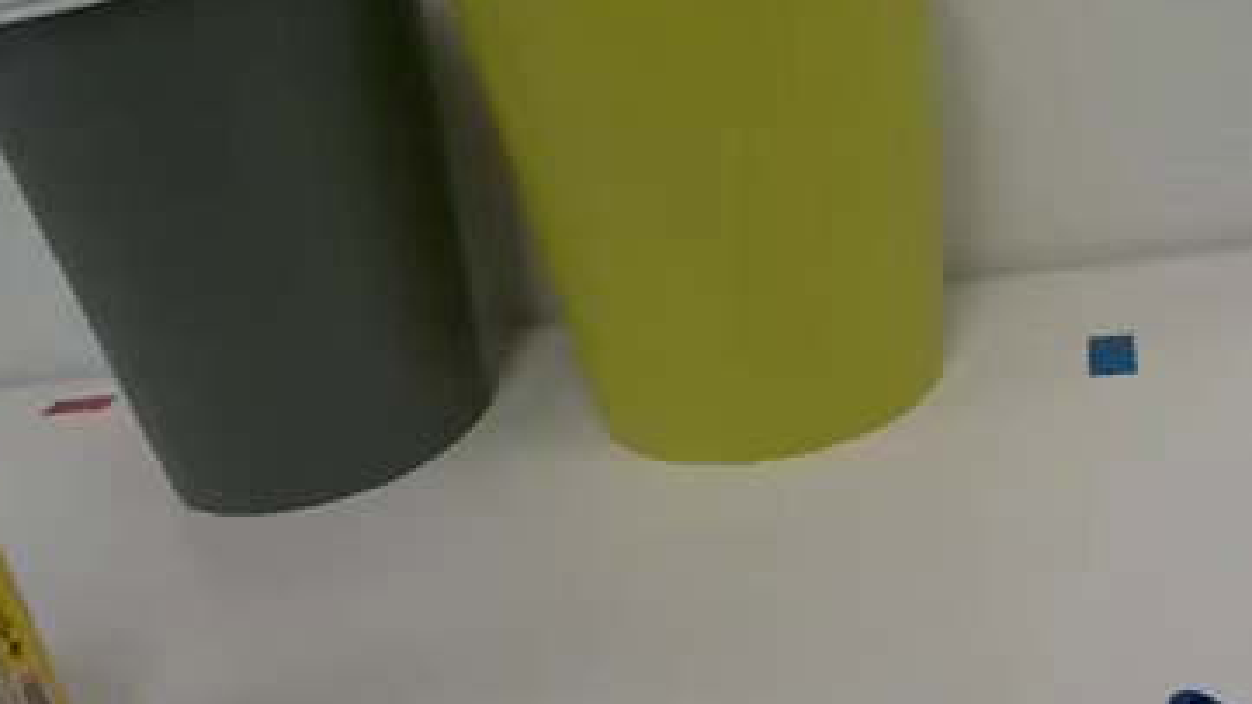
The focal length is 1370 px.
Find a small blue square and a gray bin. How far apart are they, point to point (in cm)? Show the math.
Small blue square: at (1101, 355), depth ≈ 58.4 cm
Gray bin: at (258, 206), depth ≈ 53.9 cm
Difference across the image ≈ 35.4 cm
Depth difference = 58.4 - 53.9 = 4.5 cm
Distance = sqrt(difference across the image^2 + depth difference^2) = sqrt(35.4^2 + 4.5^2) = 35.7 cm
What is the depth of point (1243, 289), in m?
0.61
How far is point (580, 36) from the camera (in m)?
0.49
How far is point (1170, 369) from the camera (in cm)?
56.1
